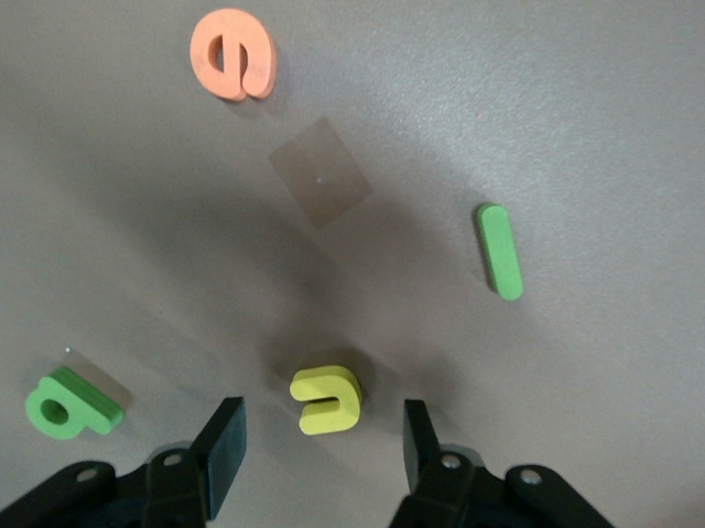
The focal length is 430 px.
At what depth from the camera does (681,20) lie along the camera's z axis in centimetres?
12.3

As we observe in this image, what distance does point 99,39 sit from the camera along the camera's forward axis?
0.136m

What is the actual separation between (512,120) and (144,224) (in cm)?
12.9

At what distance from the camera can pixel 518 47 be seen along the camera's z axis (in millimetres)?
128

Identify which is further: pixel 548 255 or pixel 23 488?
pixel 23 488

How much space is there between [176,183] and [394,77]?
81 mm

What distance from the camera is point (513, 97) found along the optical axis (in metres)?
0.131

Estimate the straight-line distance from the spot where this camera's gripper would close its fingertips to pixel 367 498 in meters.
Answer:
0.038

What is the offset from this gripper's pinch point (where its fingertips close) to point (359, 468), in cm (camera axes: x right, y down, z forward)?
(1.2, 2.0, 0.4)

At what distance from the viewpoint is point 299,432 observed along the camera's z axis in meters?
0.166

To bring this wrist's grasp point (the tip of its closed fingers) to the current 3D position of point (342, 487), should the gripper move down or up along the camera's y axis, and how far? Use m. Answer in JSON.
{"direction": "down", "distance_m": 0.029}

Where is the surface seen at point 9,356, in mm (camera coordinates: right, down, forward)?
(-137, 36, 167)

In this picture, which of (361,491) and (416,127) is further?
(361,491)

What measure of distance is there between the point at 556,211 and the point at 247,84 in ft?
0.348

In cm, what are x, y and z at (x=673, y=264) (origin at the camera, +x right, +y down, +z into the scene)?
(10.5, 0.0, 14.0)

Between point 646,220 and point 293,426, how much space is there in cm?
14.4

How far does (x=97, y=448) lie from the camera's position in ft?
0.572

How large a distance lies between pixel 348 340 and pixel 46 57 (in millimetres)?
138

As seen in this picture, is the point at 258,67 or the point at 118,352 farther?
the point at 118,352

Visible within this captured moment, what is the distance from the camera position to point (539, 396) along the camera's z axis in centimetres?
15.5

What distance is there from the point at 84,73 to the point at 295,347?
0.117 metres

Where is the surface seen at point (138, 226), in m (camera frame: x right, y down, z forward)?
(-0.077, -0.014, 0.150)

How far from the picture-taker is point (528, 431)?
15.8 cm

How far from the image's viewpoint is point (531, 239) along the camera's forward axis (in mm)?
141

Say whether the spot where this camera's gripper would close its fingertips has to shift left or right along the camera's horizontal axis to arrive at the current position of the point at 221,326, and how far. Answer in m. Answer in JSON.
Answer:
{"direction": "left", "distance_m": 0.038}
